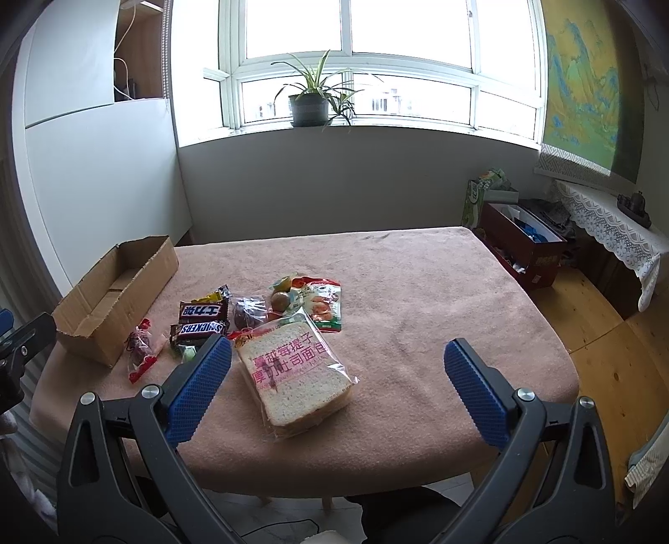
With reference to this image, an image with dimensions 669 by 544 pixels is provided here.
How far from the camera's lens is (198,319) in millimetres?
297

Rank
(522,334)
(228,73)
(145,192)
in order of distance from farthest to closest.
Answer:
1. (228,73)
2. (145,192)
3. (522,334)

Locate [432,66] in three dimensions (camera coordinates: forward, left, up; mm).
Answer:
(1202, -619, 1265)

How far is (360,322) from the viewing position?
12.19 inches

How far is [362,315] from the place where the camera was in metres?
0.323

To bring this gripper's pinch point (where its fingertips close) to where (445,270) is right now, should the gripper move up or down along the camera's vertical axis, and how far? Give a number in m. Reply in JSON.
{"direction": "up", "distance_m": 0.025}

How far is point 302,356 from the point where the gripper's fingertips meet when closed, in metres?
0.111

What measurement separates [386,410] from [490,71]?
6.847ft

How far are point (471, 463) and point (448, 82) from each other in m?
1.894

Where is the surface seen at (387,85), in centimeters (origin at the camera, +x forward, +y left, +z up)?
(132.4, -32.8, 112.9)

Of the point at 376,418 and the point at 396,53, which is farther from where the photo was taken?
the point at 396,53

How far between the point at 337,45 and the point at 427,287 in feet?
5.150

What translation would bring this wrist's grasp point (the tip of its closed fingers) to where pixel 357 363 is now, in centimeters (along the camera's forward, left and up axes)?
(12.9, -2.2, -6.9)

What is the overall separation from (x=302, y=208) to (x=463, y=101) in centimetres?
144.3

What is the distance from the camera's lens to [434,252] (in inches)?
17.23

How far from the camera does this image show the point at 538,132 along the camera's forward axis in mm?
1410

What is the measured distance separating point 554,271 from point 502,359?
682 mm

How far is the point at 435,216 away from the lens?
0.977m

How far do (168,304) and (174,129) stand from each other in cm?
73.2

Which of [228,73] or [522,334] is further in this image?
[228,73]

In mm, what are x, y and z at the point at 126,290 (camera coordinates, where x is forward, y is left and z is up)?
(266, 288, -37)

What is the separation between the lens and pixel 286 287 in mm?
354

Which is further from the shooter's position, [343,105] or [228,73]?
[228,73]

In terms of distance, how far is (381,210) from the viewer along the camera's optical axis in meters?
0.951

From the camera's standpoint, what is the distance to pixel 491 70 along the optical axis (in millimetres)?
1188

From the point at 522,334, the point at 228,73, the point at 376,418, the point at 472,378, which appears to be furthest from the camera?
the point at 228,73

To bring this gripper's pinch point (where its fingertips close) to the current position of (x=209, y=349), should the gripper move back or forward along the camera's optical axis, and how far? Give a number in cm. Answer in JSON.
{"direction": "back", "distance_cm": 3.9}
